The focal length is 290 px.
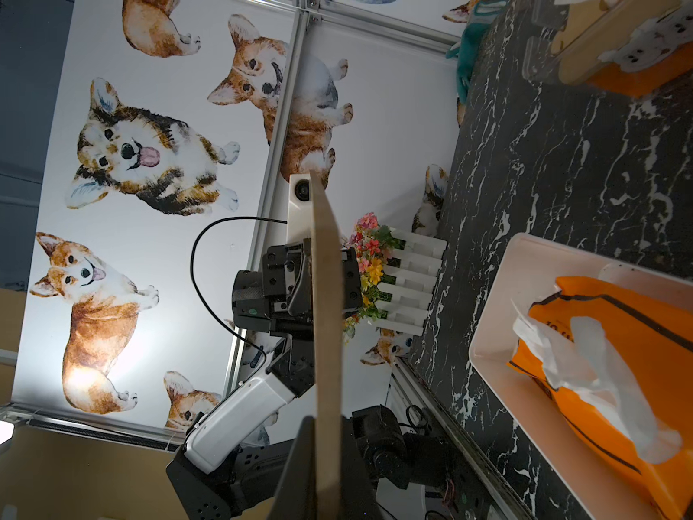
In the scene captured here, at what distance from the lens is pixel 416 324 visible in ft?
2.162

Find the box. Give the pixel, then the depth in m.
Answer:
(503,293), 0.297 m

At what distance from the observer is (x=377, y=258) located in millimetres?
599

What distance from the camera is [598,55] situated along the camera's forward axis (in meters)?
0.256

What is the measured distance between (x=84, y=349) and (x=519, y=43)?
44.27 inches

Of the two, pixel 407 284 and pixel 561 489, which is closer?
pixel 561 489

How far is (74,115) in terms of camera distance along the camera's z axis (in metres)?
0.667

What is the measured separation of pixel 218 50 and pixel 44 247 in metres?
0.630

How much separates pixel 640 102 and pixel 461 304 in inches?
12.71

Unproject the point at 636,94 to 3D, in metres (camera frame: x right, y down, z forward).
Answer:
(0.268, -0.144, 0.292)

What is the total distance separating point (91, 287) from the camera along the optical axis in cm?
69.0

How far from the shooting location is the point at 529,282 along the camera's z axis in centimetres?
29.2

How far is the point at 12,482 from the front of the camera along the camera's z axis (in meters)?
0.804

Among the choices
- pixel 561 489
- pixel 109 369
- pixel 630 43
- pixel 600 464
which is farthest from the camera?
pixel 109 369

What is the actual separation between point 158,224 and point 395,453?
2.296 feet

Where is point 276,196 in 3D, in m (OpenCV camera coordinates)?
(-0.179, -0.148, 0.719)

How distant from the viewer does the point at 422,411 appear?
0.545 metres

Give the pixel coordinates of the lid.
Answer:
(325, 293)

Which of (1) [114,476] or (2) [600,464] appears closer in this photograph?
(2) [600,464]
